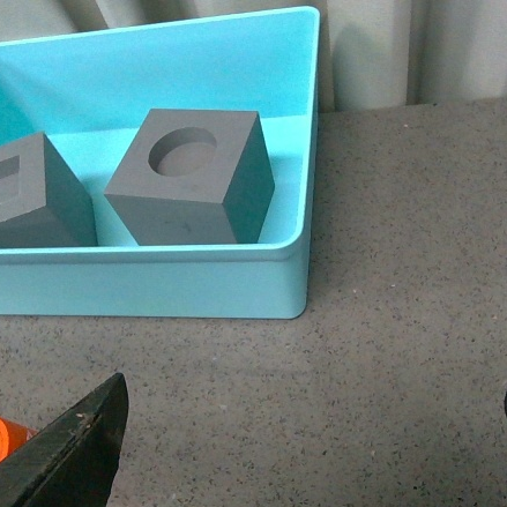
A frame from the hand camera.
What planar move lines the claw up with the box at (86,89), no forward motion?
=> 18.8 cm to the left, then 1.0 cm up
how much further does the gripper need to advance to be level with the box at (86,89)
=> 40.1 cm
